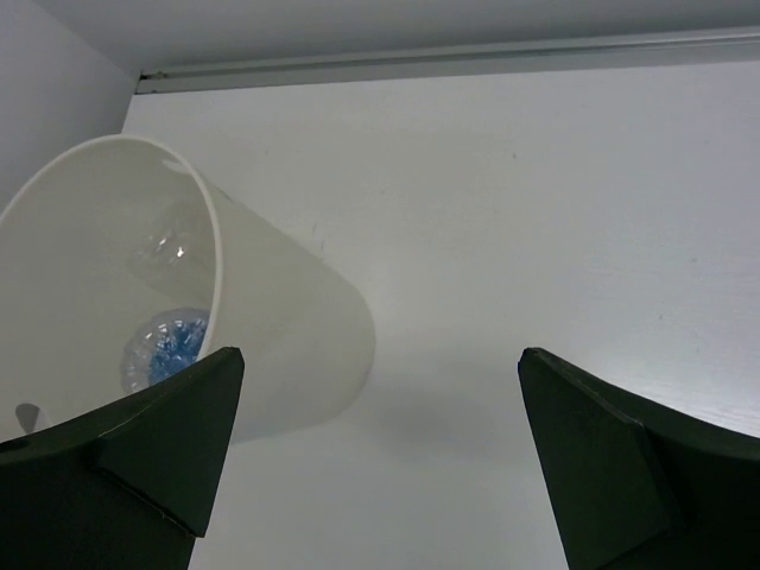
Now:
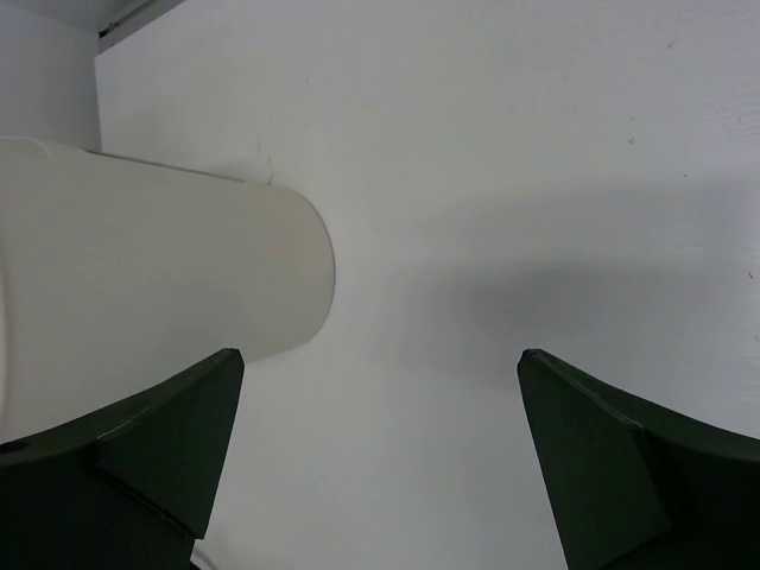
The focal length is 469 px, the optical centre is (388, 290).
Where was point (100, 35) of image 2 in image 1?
[141, 77]
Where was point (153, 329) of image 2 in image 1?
[270, 383]
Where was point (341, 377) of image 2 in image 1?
[353, 464]
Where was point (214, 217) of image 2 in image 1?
[321, 290]
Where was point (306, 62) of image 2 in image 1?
[385, 177]
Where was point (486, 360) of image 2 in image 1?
[514, 468]
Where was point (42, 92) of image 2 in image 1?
[53, 103]
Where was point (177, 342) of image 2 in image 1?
[274, 400]
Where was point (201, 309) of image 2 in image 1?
[300, 372]
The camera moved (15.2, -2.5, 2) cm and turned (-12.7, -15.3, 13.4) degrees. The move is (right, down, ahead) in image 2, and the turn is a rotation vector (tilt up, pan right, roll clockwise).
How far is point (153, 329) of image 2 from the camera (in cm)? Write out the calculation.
In image 1: (270, 383)
Lens distortion: small
Without the rotation = (270, 383) rotated by (12.7, 15.3, -13.4) degrees = (410, 286)
Parallax in x = 410 − 153 = 257 px
Pixels from centre = 410 − 388 = 22 px
Depth = (focal length × move right − pixels from centre × move ahead) ÷ parallax = (469 × 15.2 − 22 × 2) ÷ 257 = (7128.8 − 44) ÷ 257 = 7084.8 ÷ 257 = 27.6 cm
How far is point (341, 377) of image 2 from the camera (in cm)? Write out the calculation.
In image 1: (353, 464)
Lens distortion: small
Without the rotation = (353, 464) rotated by (12.7, 15.3, -13.4) degrees = (506, 345)
Parallax in x = 506 − 341 = 165 px
Pixels from centre = 506 − 388 = 118 px
Depth = (focal length × move right − pixels from centre × move ahead) ÷ parallax = (469 × 15.2 − 118 × 2) ÷ 165 = (7128.8 − 236) ÷ 165 = 6892.8 ÷ 165 = 41.8 cm
